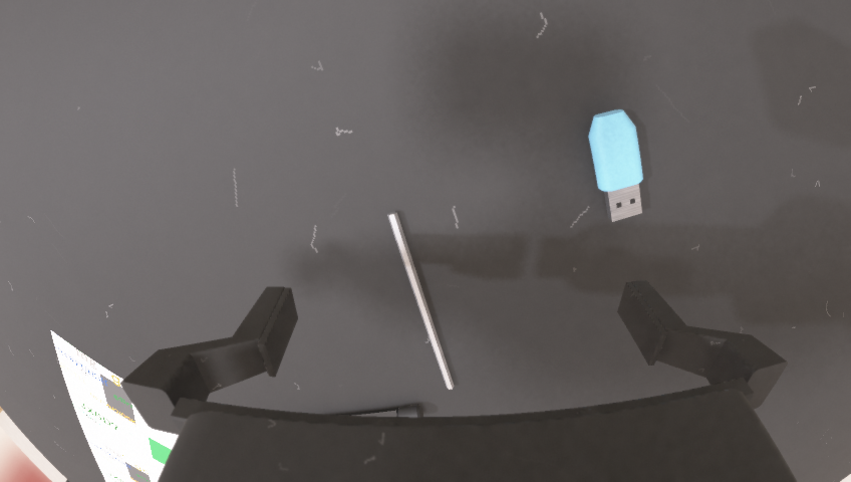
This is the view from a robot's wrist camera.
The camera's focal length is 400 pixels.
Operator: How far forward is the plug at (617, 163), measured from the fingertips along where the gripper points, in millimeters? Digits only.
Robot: 26
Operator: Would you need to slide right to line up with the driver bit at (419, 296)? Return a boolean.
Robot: false
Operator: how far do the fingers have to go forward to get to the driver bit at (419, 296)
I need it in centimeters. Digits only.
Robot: 3.2
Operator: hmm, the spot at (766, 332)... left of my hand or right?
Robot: right
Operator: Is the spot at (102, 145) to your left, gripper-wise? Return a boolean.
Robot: true
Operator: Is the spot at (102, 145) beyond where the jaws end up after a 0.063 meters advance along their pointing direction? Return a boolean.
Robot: false
